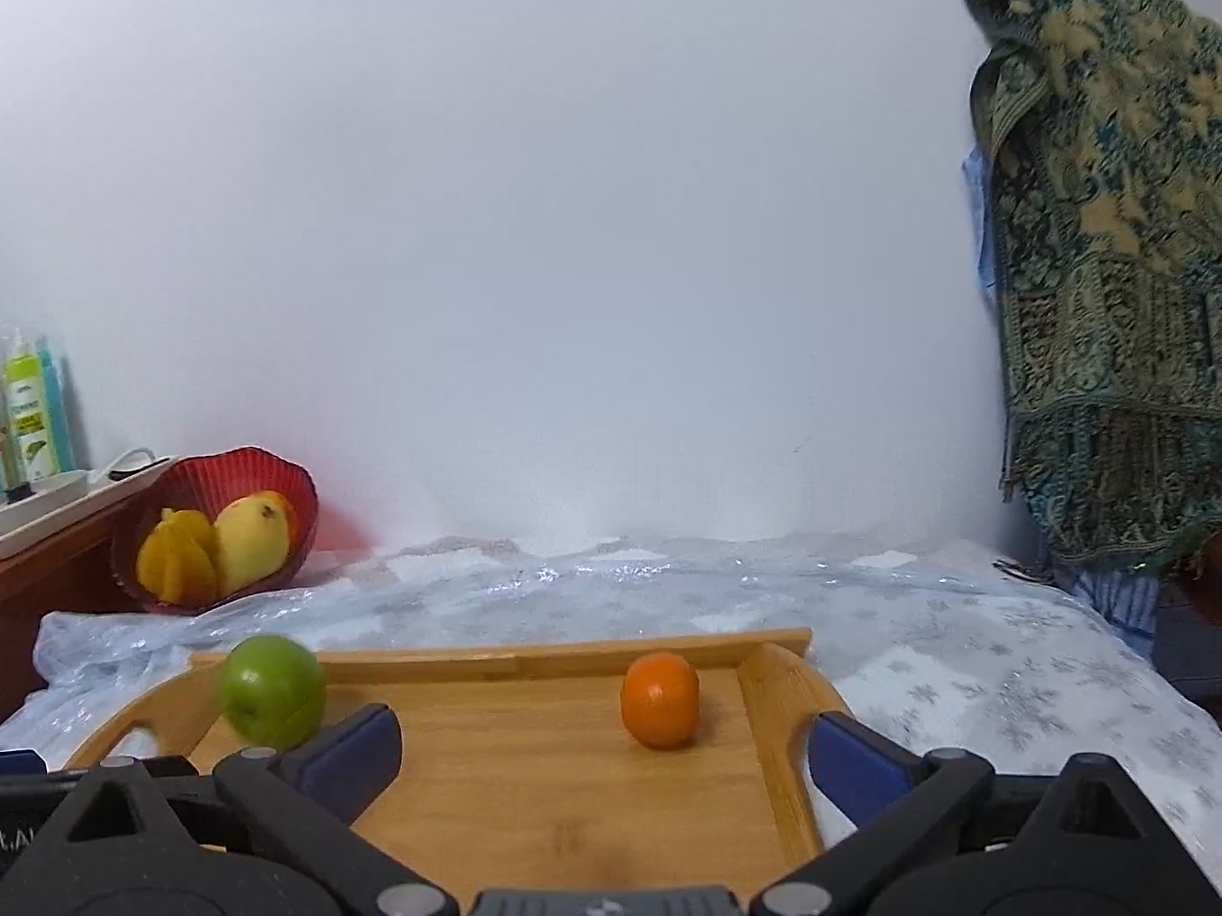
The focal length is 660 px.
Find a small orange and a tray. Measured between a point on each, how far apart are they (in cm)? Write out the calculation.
Small orange: pixel (661, 681), depth ~ 28.4 cm
Tray: pixel (523, 781), depth ~ 27.9 cm
Gap in the image plane ~ 7.5 cm
Depth gap = 28.4 - 27.9 = 0.5 cm
Total distance = sqrt(gap in the image plane**2 + depth gap**2) = sqrt(7.5**2 + 0.5**2) = 7.5 cm
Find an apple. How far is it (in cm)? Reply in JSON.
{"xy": [271, 681], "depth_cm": 28.4}
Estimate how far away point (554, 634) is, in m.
0.432
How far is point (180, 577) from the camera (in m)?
0.469
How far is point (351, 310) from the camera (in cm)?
61.3
